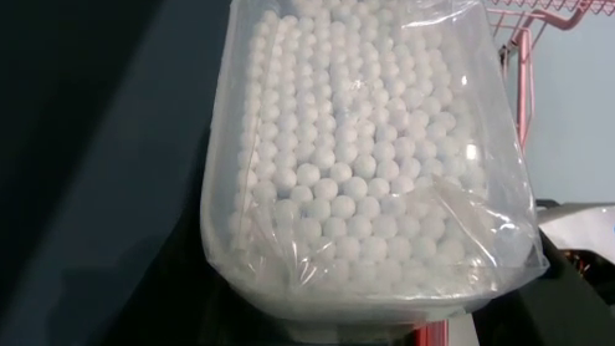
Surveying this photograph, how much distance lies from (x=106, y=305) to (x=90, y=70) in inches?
4.37

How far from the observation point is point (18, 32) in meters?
0.206

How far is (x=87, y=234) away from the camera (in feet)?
0.547

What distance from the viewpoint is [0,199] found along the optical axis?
17.1cm

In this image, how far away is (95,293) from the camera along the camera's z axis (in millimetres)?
158

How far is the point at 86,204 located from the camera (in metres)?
0.172

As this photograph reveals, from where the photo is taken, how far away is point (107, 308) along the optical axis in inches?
6.13

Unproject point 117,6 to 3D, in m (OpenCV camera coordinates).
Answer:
(-0.099, -0.086, 0.215)

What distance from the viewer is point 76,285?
158 mm

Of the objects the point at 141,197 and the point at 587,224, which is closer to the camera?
the point at 141,197

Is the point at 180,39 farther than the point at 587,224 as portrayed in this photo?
No

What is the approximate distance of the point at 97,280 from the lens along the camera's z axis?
16.0cm

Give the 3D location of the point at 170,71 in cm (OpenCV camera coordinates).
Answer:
(-6.6, -4.9, 20.0)

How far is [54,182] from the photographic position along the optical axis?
175 millimetres

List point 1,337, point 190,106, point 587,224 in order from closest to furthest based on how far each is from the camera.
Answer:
point 1,337, point 190,106, point 587,224

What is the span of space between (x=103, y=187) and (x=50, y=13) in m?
0.104

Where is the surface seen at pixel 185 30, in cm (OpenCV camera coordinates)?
(-6.2, -7.2, 20.9)

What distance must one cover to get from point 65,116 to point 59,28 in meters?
0.050

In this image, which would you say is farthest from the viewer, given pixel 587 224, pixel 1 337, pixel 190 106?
pixel 587 224

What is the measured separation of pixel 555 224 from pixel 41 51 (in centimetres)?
95.8

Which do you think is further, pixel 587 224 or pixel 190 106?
pixel 587 224

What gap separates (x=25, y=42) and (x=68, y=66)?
0.028 m

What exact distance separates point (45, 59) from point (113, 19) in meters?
0.038
